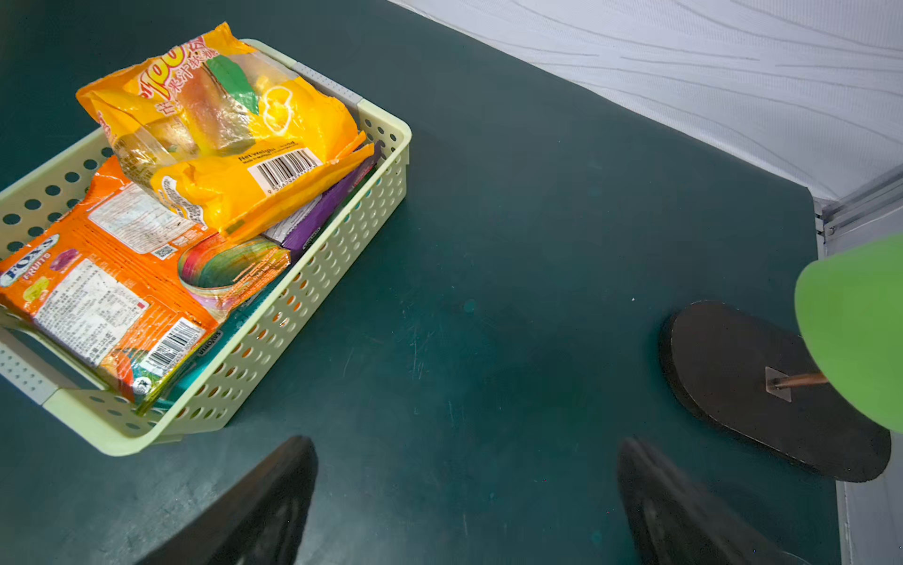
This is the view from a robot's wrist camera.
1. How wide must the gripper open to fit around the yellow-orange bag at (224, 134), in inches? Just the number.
5.4
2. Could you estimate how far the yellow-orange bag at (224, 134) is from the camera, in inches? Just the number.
9.5
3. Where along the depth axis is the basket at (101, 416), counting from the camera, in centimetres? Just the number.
18.8
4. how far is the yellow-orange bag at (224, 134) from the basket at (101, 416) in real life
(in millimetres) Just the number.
189
